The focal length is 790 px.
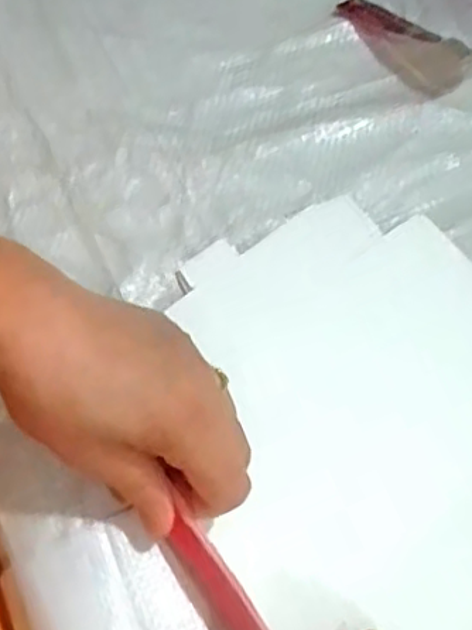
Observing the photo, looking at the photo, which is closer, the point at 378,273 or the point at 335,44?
the point at 378,273

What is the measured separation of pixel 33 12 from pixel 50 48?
3.7 centimetres

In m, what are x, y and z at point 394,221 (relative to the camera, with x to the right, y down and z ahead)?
(0.091, -0.054, 0.458)

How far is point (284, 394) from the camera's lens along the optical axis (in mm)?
437

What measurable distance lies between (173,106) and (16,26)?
0.391 ft

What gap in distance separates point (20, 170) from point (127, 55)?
0.339ft

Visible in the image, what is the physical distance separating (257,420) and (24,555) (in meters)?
0.138

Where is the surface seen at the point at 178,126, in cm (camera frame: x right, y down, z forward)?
(-3.4, -11.4, 46.6)

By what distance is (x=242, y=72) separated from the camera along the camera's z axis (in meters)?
0.485

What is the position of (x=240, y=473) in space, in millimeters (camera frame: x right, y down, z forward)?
(2, 67, 345)

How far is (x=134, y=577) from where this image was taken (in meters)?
0.371

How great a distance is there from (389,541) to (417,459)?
45 millimetres

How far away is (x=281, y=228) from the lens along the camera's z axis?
1.436 ft

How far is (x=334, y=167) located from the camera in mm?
463

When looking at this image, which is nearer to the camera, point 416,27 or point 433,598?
point 433,598

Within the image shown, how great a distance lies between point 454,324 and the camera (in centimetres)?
43.9

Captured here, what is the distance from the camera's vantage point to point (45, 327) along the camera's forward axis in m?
0.307

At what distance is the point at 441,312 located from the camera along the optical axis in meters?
0.439

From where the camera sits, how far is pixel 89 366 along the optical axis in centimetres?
30.9

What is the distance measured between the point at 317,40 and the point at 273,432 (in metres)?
0.252
